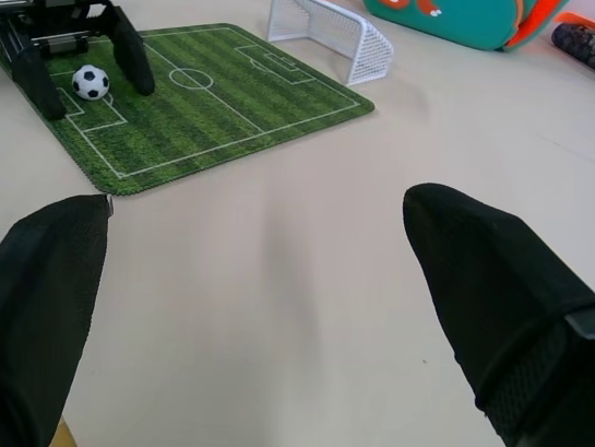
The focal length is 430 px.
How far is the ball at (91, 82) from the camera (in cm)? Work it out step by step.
Real size ≈ 2.2 cm
Endpoints: (72, 82), (108, 82)
Size in pixels = 108 - 72 = 36 px
Distance = focal length * real size / size in pixels = 430 * 2.2 / 36 = 26.3 cm
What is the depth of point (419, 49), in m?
0.48
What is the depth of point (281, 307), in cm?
17.4
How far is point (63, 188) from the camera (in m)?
0.21
